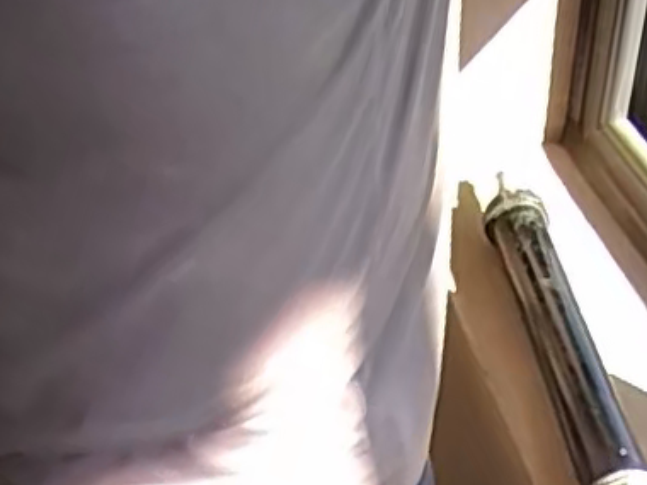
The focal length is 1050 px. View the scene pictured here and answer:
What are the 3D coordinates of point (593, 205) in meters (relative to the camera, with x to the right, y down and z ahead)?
(0.280, -0.039, 1.075)

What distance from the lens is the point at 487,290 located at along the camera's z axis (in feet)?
3.275

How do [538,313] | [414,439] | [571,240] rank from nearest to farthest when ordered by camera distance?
[414,439]
[538,313]
[571,240]

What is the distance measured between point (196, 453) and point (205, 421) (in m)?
0.027

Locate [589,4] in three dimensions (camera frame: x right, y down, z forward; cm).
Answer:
(29.2, -26.1, 114.9)

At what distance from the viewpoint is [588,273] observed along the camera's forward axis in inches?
42.11

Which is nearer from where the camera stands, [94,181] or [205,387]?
[94,181]

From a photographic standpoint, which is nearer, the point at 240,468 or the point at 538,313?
the point at 240,468

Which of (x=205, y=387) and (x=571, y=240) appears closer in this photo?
(x=205, y=387)

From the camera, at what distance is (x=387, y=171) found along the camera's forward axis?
57.7 cm

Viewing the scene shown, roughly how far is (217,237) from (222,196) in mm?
24

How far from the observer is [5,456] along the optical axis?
2.098ft

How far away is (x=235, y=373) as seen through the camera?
575 millimetres

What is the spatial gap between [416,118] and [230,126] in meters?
0.138

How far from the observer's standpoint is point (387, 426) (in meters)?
0.690

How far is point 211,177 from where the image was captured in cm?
50.2

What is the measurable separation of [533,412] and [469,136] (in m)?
0.316

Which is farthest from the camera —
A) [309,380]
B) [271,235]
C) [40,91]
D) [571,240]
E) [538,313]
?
[571,240]

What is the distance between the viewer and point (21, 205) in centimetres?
50.7

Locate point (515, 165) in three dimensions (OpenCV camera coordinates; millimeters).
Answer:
(219, -87, 1192)

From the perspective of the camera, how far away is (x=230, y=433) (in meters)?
0.598

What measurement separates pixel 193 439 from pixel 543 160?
72.2cm

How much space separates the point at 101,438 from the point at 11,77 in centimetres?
23.0
